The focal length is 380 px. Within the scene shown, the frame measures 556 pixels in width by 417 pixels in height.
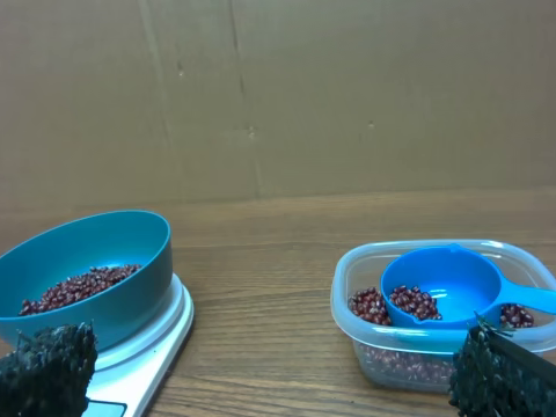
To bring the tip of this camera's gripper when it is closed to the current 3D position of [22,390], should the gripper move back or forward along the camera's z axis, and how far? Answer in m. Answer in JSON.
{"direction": "back", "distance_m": 0.026}

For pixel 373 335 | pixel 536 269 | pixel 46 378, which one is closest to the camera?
pixel 46 378

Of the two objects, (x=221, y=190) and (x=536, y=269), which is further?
(x=221, y=190)

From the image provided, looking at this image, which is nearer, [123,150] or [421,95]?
[421,95]

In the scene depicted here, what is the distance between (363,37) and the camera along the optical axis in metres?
0.54

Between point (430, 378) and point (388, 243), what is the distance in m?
0.12

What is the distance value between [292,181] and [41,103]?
469 mm

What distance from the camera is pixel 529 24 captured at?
0.49m

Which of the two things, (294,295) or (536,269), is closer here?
(536,269)

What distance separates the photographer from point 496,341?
3.26 inches

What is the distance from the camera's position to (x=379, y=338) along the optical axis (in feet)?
0.81

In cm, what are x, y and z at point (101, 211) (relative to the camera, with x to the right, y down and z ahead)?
(-33.3, 0.5, 70.8)

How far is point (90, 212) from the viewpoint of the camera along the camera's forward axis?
708 millimetres

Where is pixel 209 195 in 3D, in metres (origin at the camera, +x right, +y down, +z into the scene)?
(-0.124, -0.024, 0.680)

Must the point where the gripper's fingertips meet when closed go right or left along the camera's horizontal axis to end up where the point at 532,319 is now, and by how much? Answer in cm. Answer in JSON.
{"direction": "right", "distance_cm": 17.2}

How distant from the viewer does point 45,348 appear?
76 mm

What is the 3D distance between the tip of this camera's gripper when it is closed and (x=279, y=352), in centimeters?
26.0

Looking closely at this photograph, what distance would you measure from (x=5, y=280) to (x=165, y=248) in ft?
0.53

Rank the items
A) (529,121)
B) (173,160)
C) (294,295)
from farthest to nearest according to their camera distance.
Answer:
(173,160) > (529,121) > (294,295)

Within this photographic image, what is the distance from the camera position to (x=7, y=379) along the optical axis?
0.07 meters

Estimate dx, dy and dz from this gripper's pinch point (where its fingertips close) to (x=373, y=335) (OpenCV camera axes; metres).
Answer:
(0.063, 0.050, 0.153)

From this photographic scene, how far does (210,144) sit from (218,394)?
430 mm

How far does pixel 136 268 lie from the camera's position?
40.3 cm

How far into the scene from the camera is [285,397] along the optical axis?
0.29 metres

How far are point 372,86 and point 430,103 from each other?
89 millimetres

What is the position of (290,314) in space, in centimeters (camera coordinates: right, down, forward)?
(1.2, 10.7, 38.1)

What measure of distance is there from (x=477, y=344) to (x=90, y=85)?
700mm
